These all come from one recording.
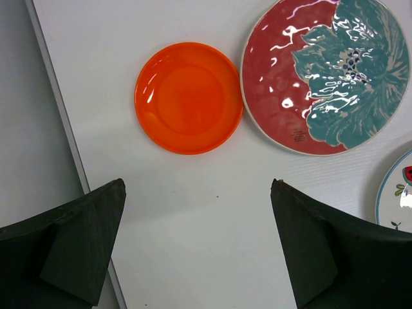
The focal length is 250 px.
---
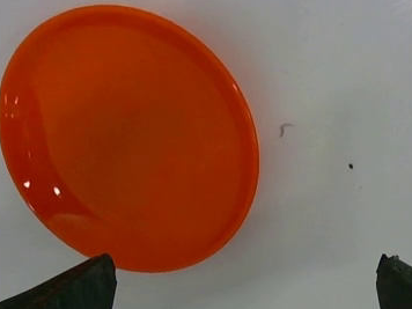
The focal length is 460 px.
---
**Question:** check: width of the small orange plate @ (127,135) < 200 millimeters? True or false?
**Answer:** True.

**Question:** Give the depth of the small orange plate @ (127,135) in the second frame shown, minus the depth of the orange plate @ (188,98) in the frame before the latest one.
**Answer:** -100 millimeters.

